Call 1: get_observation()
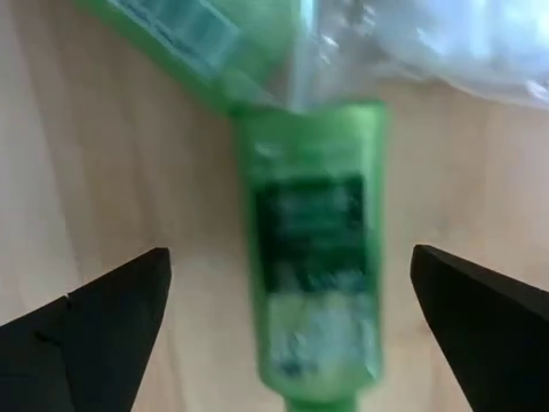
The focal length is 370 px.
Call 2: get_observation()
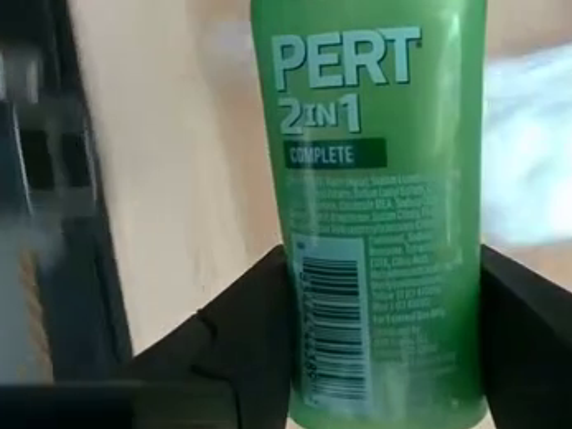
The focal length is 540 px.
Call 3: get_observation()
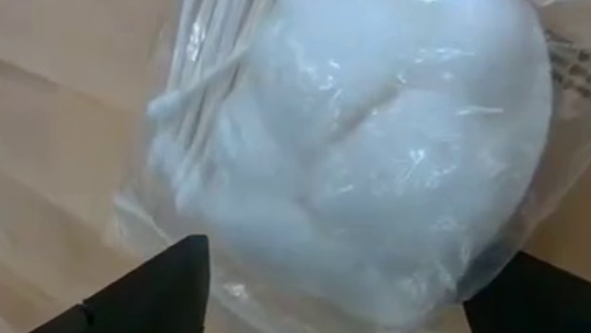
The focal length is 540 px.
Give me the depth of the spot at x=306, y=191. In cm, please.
10 centimetres or so.
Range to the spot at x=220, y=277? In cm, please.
Close to 14 centimetres.
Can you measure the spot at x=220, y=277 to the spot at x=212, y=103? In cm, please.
About 5 centimetres.
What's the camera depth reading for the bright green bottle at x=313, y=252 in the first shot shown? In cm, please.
The camera is 9 centimetres from the bright green bottle at x=313, y=252 in the first shot shown.
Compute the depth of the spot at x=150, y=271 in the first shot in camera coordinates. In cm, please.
That's 9 centimetres.
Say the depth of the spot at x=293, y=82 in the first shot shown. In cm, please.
Roughly 8 centimetres from the viewpoint.
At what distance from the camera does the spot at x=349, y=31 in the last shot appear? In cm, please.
Its depth is about 9 centimetres.
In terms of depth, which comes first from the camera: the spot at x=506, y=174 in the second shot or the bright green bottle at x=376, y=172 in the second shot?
Closer: the bright green bottle at x=376, y=172 in the second shot
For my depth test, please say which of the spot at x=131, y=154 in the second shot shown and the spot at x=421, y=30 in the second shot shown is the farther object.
Probably the spot at x=131, y=154 in the second shot shown.
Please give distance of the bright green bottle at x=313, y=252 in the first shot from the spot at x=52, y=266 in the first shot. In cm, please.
Approximately 8 centimetres.
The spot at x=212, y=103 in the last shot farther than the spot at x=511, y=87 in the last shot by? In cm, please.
The spot at x=212, y=103 in the last shot is 4 centimetres farther back.
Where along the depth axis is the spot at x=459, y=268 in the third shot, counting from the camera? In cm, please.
9 centimetres.
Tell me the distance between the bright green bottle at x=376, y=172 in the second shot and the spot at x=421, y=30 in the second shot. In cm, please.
It's about 2 centimetres.
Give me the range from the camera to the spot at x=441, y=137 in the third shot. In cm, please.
That's 9 centimetres.
